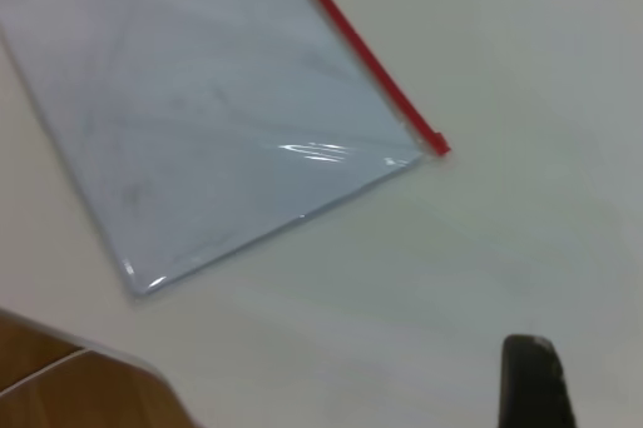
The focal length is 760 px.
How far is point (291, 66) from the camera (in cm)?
57.3
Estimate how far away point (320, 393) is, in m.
0.453
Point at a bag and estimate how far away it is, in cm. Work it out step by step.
Position in the image: (202, 75)
Opposite edges: (52, 138), (333, 6)
Size in the image = sqrt((333 - 52)^2 + (138 - 6)^2) = 310 px
Actual size ≈ 23.0 cm
Distance = focal length * actual size / size in the image = 760 * 23.0 / 310 = 56.4 cm
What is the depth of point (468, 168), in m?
0.547
